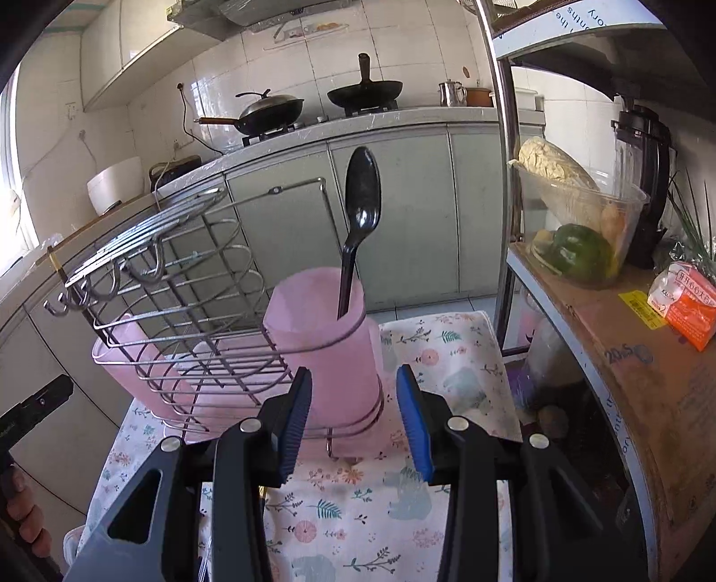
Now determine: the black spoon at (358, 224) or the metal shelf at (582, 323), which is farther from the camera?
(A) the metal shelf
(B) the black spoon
A
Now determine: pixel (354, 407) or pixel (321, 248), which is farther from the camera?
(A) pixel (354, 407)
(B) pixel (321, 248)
B
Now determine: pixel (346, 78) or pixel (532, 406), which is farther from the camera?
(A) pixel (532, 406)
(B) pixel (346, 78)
B
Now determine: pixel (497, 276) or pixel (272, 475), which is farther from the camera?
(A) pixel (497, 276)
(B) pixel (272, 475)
A
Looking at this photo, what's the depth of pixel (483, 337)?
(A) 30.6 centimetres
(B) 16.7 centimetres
A
